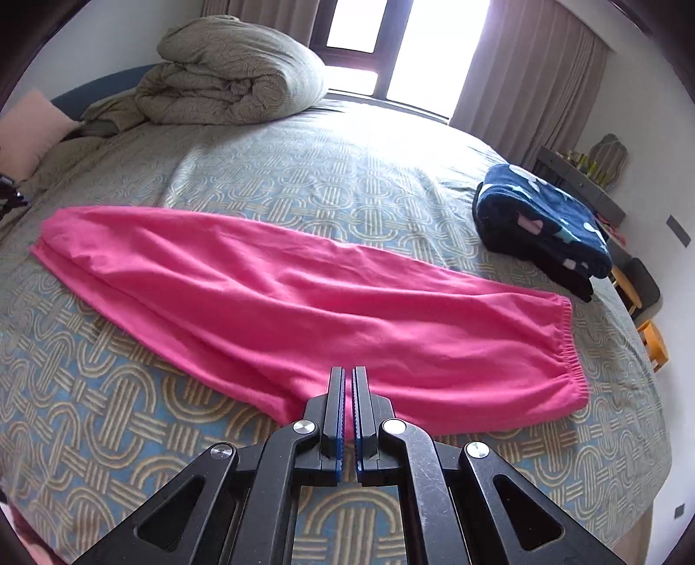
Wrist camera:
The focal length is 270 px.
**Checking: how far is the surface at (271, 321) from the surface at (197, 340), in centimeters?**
6.5 centimeters.

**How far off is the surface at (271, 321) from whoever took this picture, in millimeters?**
198 millimeters.

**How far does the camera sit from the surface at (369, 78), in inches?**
65.3 inches.

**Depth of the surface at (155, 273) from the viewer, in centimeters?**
20.7 centimeters.

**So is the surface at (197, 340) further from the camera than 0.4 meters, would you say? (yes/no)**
No.

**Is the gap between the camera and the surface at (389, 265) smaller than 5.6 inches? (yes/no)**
No.

